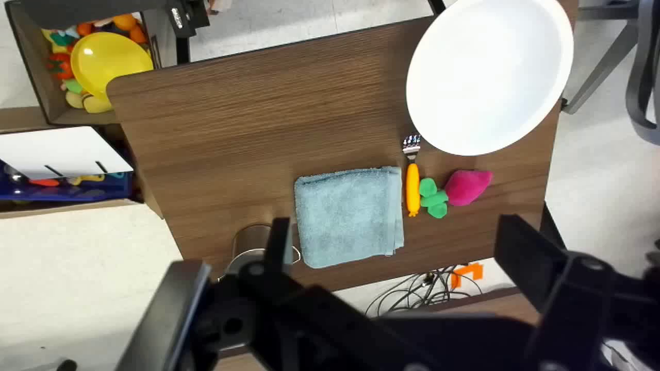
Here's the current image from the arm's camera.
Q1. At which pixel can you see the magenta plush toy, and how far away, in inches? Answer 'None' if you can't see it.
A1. 468,186, 22.7 inches

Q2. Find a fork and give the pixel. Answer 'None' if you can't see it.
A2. 412,187

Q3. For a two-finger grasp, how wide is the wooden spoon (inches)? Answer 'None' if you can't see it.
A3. None

